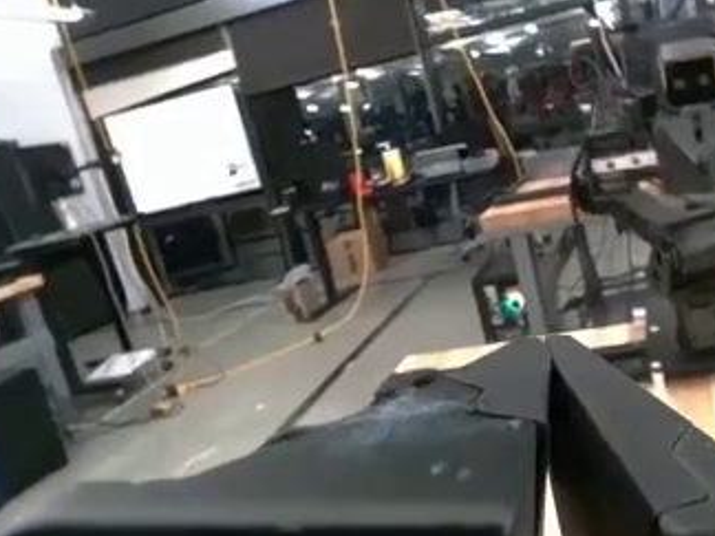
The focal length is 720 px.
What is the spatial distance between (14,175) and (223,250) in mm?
1689

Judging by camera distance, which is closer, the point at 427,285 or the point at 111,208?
the point at 427,285

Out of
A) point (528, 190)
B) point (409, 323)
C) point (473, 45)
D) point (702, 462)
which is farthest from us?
point (473, 45)

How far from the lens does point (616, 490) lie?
0.065 meters

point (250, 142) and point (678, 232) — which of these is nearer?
point (678, 232)

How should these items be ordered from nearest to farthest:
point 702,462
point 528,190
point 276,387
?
1. point 702,462
2. point 528,190
3. point 276,387

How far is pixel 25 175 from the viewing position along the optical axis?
4.117m

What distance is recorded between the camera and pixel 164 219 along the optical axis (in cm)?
540.3

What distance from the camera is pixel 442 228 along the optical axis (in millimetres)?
5003

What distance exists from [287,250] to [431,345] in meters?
1.877

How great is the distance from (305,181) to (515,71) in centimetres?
153.3

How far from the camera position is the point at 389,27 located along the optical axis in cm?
470.5

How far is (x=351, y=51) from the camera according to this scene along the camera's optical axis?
4.807 m

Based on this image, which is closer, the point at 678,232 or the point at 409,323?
the point at 678,232

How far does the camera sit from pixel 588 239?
112.96 inches

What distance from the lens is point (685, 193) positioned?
0.527 m

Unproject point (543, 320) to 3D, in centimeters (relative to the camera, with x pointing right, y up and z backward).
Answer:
(59.3, -16.8, -221.1)

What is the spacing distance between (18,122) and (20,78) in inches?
12.32

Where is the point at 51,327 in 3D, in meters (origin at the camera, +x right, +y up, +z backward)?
(-1.511, -0.295, -3.888)

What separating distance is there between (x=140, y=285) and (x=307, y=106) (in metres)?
1.672

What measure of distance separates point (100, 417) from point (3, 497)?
670 mm

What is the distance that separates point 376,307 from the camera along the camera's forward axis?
4.409 m

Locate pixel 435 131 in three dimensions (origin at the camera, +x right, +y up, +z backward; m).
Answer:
(0.522, 0.895, -4.630)
